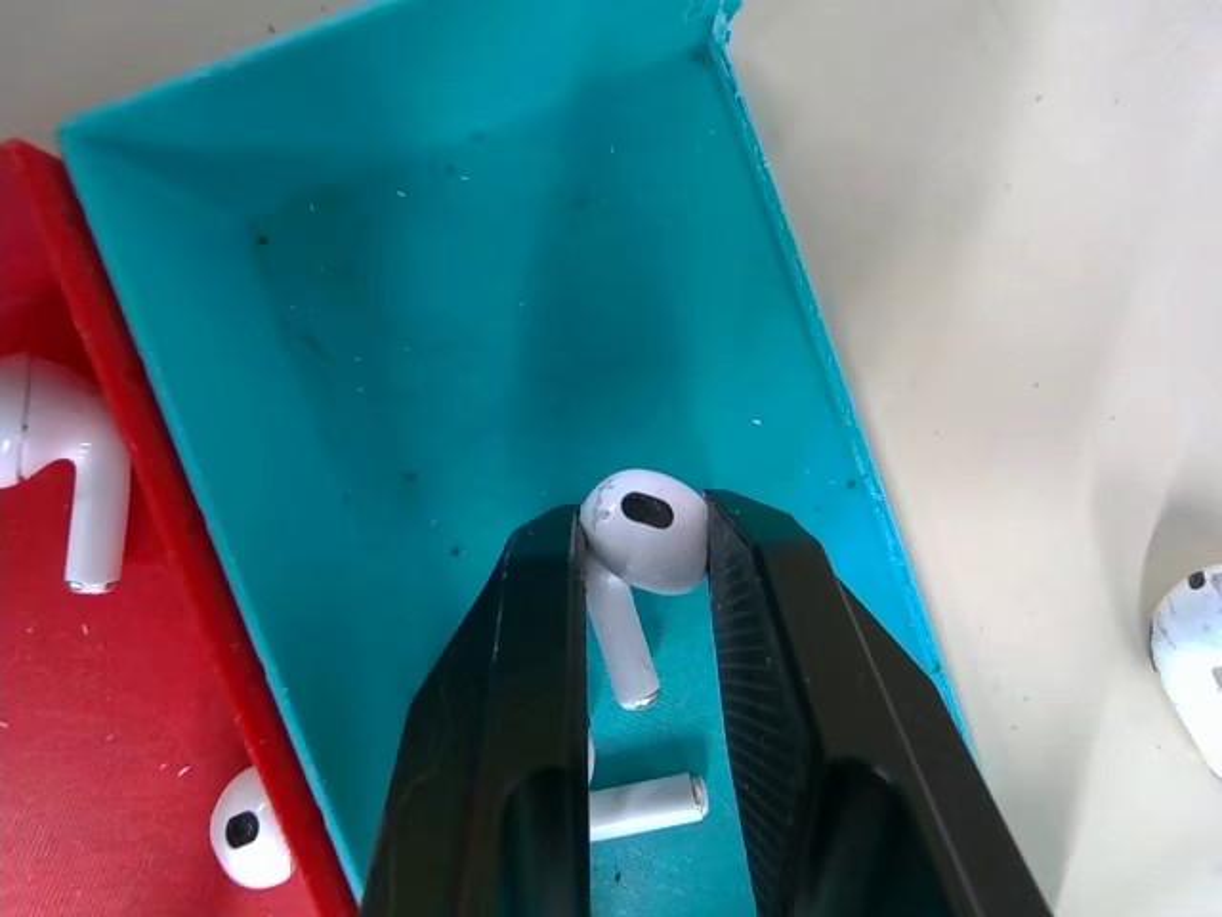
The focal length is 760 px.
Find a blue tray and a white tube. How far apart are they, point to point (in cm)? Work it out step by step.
Blue tray: pixel (451, 258), depth: about 12.7 cm
White tube: pixel (673, 801), depth: about 12.1 cm
Offset across the image: about 9.6 cm
Depth offset = 12.7 - 12.1 = 0.6 cm
Straight-line distance = sqrt(offset across the image^2 + depth offset^2) = sqrt(9.6^2 + 0.6^2) = 9.6 cm
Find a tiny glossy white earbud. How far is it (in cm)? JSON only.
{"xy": [642, 516], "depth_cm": 9.7}
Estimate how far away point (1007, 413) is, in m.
0.129
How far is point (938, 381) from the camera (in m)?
0.128
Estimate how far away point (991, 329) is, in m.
0.128
